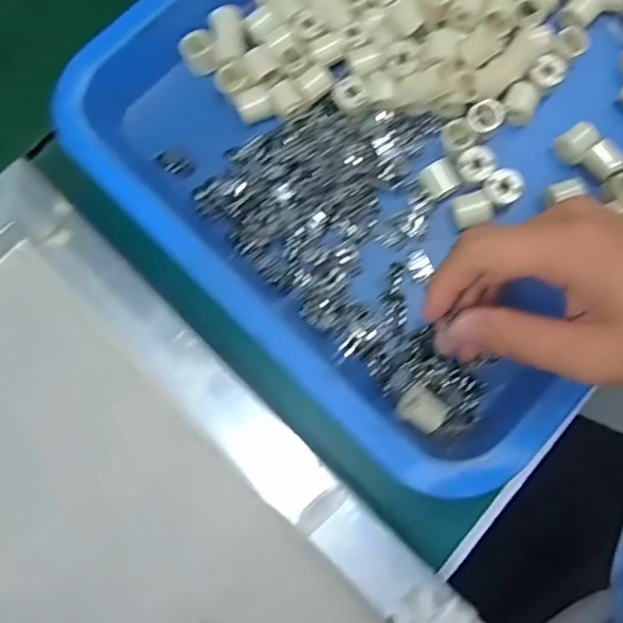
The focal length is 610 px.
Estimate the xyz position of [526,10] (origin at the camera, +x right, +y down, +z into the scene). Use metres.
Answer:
(0.135, -0.190, 0.354)

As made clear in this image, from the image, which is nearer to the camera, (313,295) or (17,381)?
(313,295)

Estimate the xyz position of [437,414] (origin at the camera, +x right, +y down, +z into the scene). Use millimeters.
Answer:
(69, 54, 332)

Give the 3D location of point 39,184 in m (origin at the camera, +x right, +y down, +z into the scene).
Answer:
(-0.158, -0.077, 0.376)

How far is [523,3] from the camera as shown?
0.350 meters

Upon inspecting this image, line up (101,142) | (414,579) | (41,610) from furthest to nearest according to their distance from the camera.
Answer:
(41,610) > (101,142) > (414,579)

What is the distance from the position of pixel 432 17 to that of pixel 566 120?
10.6 centimetres

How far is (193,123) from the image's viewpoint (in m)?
0.389

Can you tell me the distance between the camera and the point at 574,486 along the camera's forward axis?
1.798 ft

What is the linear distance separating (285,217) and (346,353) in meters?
0.088

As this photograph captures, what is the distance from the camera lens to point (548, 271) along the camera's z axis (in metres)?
0.239

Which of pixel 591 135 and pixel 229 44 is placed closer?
pixel 591 135

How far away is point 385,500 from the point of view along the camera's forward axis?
343mm

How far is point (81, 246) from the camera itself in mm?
367

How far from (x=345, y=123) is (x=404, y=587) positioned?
0.258 metres

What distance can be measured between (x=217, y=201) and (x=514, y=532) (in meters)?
0.385

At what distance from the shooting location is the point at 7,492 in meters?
0.397

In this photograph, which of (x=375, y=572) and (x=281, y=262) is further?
(x=281, y=262)

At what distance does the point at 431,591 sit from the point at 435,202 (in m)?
0.206

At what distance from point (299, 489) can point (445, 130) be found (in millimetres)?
216

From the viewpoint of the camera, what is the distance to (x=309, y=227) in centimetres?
36.2

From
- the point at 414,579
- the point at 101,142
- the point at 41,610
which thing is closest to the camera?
the point at 414,579

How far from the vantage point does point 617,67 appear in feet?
1.176
